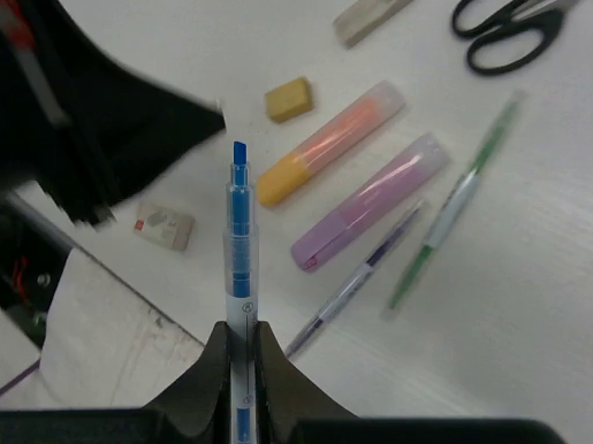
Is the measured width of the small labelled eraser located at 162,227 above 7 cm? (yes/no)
no
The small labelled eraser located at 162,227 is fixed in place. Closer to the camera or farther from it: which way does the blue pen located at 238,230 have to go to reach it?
farther
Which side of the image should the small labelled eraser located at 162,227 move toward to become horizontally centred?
right
